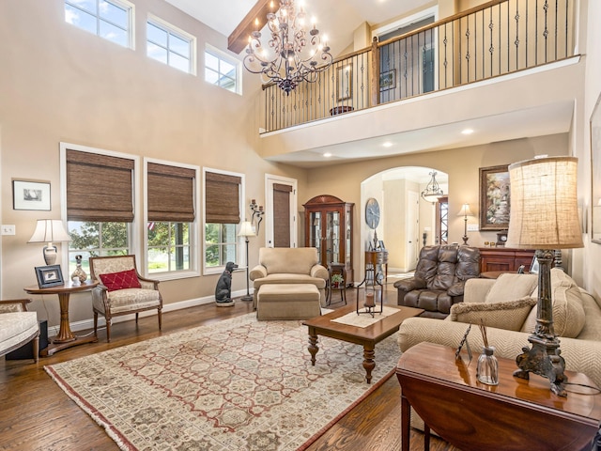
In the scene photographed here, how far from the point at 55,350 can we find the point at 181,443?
224 centimetres

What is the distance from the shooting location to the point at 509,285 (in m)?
2.45

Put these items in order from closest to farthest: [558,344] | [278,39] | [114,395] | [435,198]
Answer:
1. [558,344]
2. [114,395]
3. [278,39]
4. [435,198]

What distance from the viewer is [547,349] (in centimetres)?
130

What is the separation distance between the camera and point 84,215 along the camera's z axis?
157 inches

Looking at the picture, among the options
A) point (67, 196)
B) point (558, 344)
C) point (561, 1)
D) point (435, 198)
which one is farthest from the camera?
point (435, 198)

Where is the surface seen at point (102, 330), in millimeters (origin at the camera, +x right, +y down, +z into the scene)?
(-2434, 1289, 3980)

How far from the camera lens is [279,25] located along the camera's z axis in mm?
3146

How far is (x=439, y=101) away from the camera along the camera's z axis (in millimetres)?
4219

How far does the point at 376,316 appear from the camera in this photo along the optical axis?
3062mm

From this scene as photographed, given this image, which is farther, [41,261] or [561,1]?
[561,1]

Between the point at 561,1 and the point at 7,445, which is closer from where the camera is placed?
the point at 7,445

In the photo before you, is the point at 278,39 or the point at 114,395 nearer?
the point at 114,395

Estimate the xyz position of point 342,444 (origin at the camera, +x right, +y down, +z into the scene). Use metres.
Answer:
(0.24, 1.25, 1.84)

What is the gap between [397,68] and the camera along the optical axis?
687 centimetres

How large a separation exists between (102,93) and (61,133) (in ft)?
2.49

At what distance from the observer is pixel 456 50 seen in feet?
18.7

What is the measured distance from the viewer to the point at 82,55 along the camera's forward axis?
157 inches

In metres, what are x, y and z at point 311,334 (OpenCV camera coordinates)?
(0.09, 0.95, 2.83)

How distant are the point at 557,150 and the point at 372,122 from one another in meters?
2.73

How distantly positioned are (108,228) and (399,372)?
4.20 metres

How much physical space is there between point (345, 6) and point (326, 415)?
6.99 m

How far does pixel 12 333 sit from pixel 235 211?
3585mm
